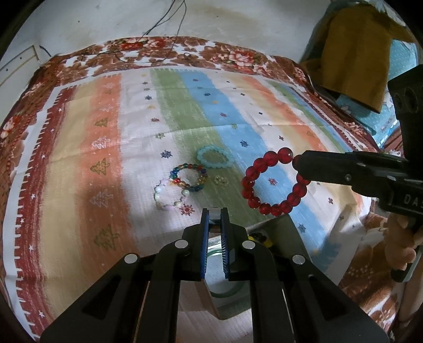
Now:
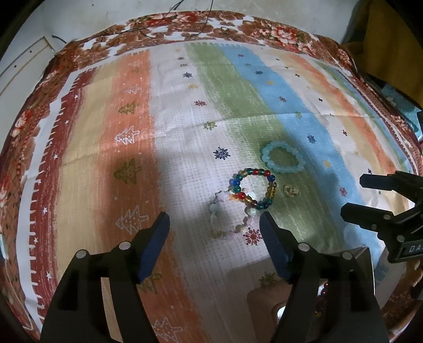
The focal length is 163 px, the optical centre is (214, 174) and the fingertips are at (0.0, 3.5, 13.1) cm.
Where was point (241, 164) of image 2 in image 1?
[180, 161]
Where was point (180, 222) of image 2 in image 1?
[135, 199]
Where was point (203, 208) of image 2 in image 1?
[151, 190]
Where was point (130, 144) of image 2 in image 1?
[103, 148]
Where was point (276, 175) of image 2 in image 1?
[207, 168]
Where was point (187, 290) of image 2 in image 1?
[137, 246]
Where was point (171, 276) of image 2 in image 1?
[127, 235]
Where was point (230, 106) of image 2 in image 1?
[177, 121]
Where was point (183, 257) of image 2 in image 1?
[135, 222]
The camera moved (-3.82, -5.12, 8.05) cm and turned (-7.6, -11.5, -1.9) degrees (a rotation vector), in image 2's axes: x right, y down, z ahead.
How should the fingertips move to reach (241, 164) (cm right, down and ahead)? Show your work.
Same point in image 1: (180, 161)
Lens distortion: small
Without the rotation = (180, 161) rotated by (7.6, 11.5, 1.9) degrees = (214, 139)
Parallax in x = 214 - 241 = -27 px
Pixels from centre = 214 - 214 = 0 px
Depth = (focal length * move right - pixels from centre * move ahead) / parallax = (163 * (-3.82) - 0 * 8.05) / (-27) = (-622.66 - 0) / (-27) = -622.66 / (-27) = 23.1 cm
Right of the camera = (x - centre x) * depth / focal length = (241 - 214) * 23.1 / 163 = 3.8 cm
Down from the camera = (y - centre y) * depth / focal length = (164 - 174) * 23.1 / 163 = -1.4 cm
Offset = (right, down, depth) - fingertips = (3.8, -1.4, 23.1) - (0.0, 3.5, 13.1) = (3.8, -4.9, 10.0) cm
Is that point where the fingertips would close? no
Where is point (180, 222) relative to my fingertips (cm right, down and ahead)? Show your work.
Same point in image 1: (135, 199)
Lens distortion: small
Without the rotation = (135, 199) rotated by (7.6, 11.5, 1.9) degrees = (173, 174)
Parallax in y = 174 - 222 = -48 px
Pixels from centre = 174 - 174 = 0 px
Depth = (focal length * move down - pixels from centre * move ahead) / parallax = (163 * (-5.12) - 0 * 8.05) / (-48) = (-834.56 - 0) / (-48) = -834.56 / (-48) = 17.4 cm
Right of the camera ≈ -3.7 cm
Down from the camera ≈ 5.4 cm
Offset = (right, down, depth) - fingertips = (-3.7, 5.4, 17.4) - (0.0, 3.5, 13.1) = (-3.7, 1.9, 4.3) cm
Is that point where the fingertips would close? no
